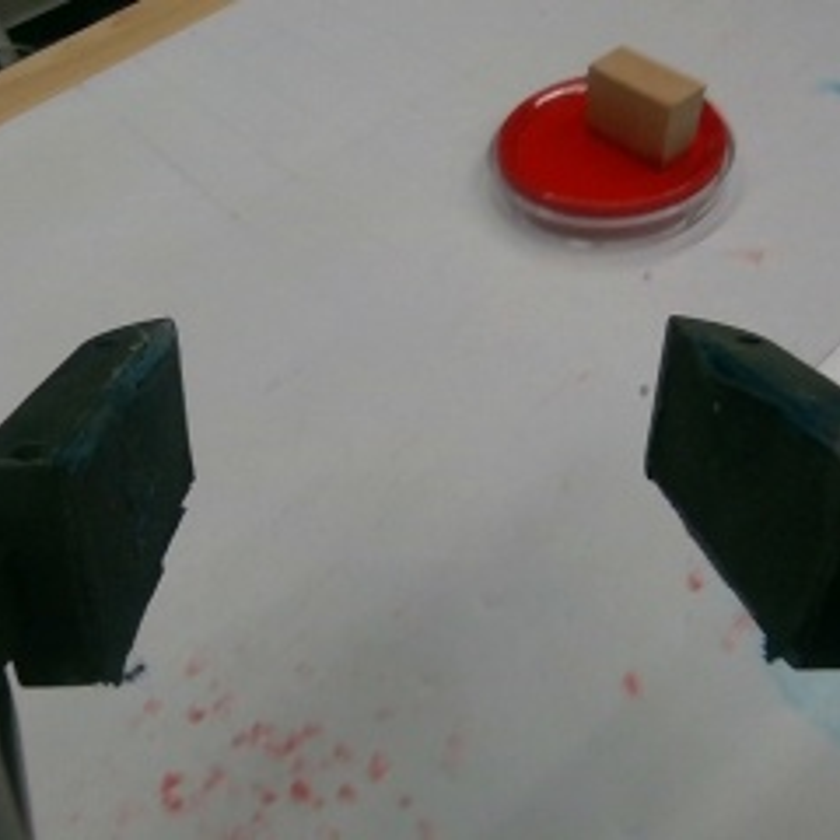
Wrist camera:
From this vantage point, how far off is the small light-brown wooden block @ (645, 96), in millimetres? About 232 millimetres.
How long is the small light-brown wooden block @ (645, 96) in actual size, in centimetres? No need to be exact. Approximately 4 centimetres.
